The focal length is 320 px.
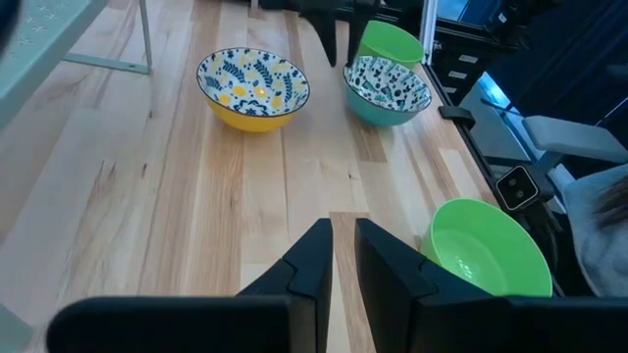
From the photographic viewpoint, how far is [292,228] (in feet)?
1.009

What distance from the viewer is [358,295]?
282 millimetres

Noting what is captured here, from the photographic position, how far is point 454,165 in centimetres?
42.9

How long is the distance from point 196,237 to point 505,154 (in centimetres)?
216.0

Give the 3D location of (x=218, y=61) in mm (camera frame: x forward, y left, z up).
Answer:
(360, 111, 135)

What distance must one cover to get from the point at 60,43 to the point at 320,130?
26.7 centimetres

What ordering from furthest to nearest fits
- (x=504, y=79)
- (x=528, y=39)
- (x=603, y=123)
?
(x=504, y=79) → (x=603, y=123) → (x=528, y=39)

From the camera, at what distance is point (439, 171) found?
1.357 feet

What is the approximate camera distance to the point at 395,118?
1.271 ft

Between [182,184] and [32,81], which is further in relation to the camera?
[182,184]

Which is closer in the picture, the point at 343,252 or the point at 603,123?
the point at 343,252

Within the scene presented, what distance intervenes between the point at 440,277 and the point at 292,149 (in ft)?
1.038

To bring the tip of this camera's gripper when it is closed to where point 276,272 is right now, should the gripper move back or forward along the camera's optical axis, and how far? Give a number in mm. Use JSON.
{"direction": "back", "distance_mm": 41}

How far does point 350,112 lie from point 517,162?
1944mm

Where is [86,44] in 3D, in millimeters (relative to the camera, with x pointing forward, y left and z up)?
(395, 288, 170)

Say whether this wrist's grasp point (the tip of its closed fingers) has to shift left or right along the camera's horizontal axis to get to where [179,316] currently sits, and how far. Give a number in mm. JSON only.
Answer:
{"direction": "left", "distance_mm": 25}

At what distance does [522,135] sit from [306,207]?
2.290m

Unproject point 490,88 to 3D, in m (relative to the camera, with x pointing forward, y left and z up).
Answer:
(2.464, -1.359, 0.712)

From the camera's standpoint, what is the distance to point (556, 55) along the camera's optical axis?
200.1cm

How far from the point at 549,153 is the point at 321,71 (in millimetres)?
653

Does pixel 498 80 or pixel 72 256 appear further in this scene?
pixel 498 80

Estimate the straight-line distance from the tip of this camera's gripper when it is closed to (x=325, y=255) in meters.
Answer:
0.034

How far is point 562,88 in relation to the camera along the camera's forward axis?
1.974 metres

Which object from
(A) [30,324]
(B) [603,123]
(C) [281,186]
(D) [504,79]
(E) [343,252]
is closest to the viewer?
(A) [30,324]

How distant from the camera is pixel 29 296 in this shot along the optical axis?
22.0 centimetres

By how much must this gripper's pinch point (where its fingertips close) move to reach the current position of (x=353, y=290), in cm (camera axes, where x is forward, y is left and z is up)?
(17.4, -2.3, -8.0)

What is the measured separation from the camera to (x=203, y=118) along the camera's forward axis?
36.8 cm
